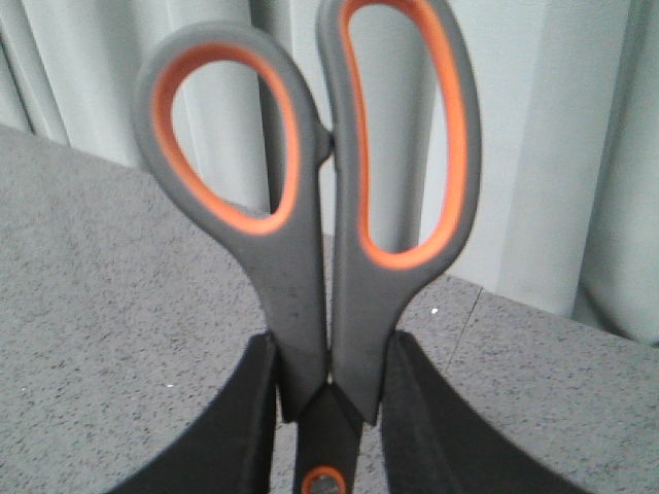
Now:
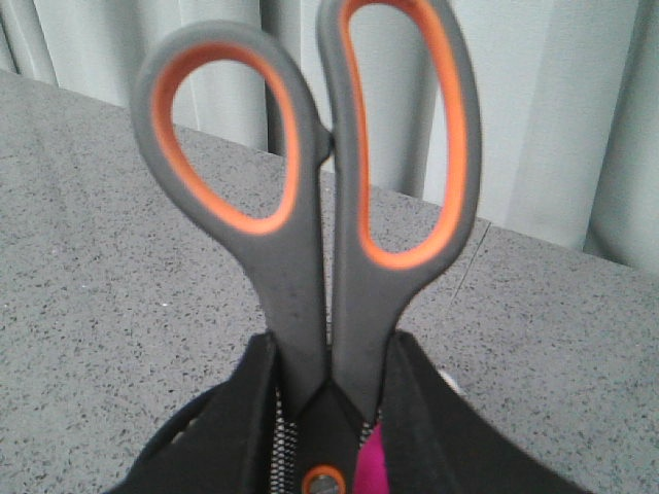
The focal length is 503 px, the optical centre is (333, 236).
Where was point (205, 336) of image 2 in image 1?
hidden
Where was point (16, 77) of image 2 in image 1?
[32, 138]
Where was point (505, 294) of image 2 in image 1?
[493, 369]
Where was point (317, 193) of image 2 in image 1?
moved
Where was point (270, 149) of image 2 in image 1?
[272, 209]
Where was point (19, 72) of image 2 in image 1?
[34, 133]
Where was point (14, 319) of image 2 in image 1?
[30, 404]
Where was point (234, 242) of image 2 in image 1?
moved
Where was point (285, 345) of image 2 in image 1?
on the gripper
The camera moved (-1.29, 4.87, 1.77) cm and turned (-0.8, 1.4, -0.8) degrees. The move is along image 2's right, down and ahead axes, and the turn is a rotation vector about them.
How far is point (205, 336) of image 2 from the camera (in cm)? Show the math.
Match in image 1: hidden, so can't triangulate
Depth ≈ 28.6 cm
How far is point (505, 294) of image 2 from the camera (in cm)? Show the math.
Match in image 1: (493, 369)
Lens distortion: small
With the camera's turn undone = (493, 369) rotated by (0.8, -1.4, 0.8) degrees = (477, 363)
Disparity in y = 363 − 294 = 69 px
Pixels from centre = 363 − 236 = 127 px
Depth = (focal length × move down − pixels from centre × move ahead) / disparity = (503 × 4.87 − 127 × 1.77) / 69 = (2449.61 − 224.79) / 69 = 2224.82 / 69 = 32.2 cm
